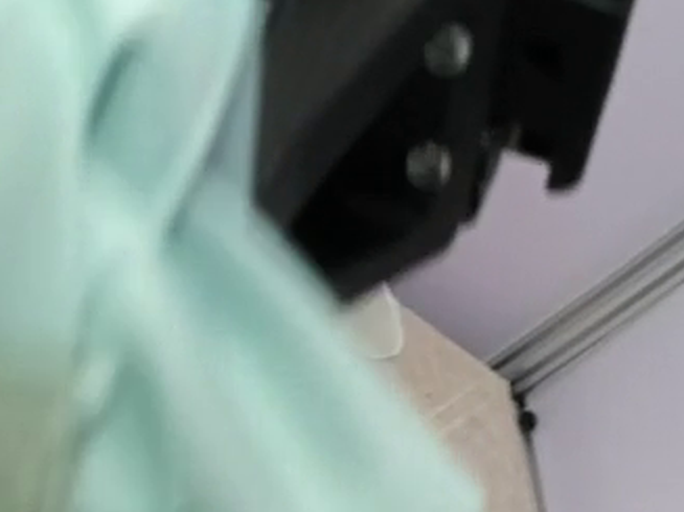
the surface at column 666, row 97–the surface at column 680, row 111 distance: 2.0 cm
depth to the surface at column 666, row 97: 82.0 cm
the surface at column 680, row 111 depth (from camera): 82.9 cm
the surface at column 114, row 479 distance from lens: 7.3 cm
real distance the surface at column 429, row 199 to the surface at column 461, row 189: 0.7 cm
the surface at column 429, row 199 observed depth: 16.1 cm
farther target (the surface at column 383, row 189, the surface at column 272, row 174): the surface at column 383, row 189
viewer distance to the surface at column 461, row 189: 16.5 cm
